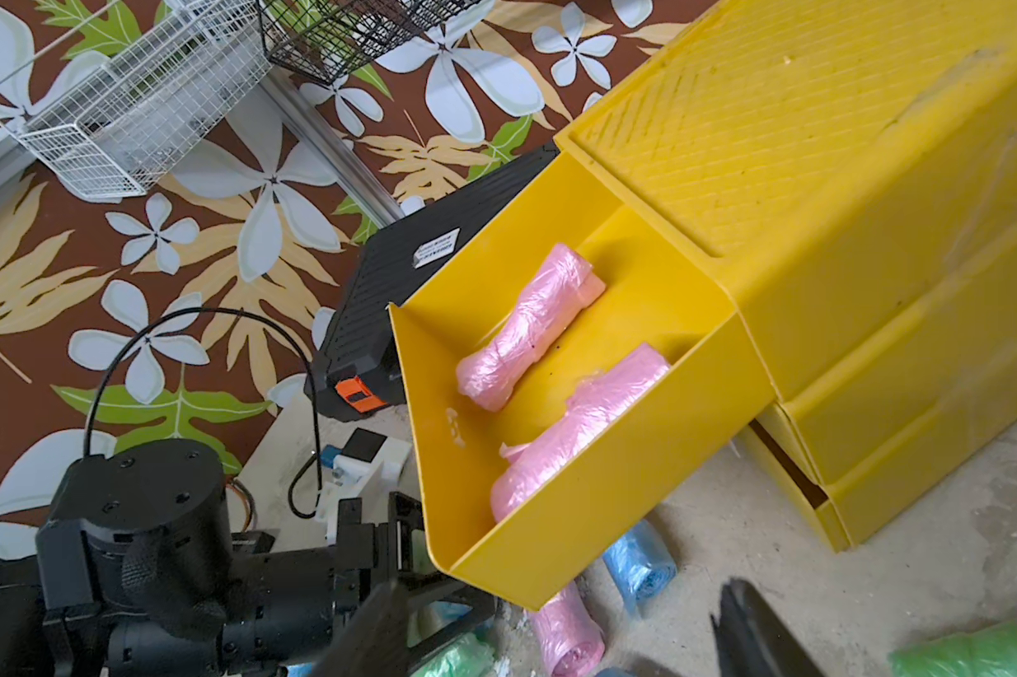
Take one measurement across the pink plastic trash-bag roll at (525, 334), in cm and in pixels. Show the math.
Physical span ≈ 9.8 cm
Opposite edges: (472, 399), (585, 261)
Span in pixels = √((585 − 472)² + (399 − 261)²) = 178 px
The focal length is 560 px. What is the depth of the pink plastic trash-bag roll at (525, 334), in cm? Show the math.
Distance from the camera = focal length × physical span ÷ span in pixels = 560 × 9.8 ÷ 178 = 30.8 cm
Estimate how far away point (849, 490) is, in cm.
28.0
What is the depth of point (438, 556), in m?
0.207
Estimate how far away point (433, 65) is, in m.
0.713
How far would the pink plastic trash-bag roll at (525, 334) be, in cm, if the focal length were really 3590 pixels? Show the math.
Distance from the camera = focal length × physical span ÷ span in pixels = 3590 × 9.8 ÷ 178 = 197.7 cm
